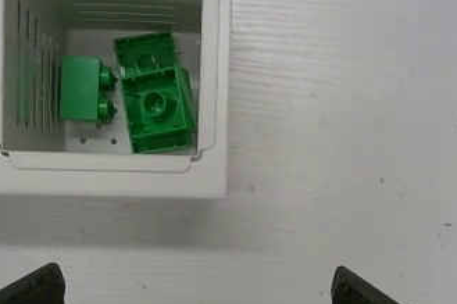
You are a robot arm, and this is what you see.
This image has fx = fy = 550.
The straight-line distance between the gripper tips and the green brick near [86, 79] is 16.4 cm.
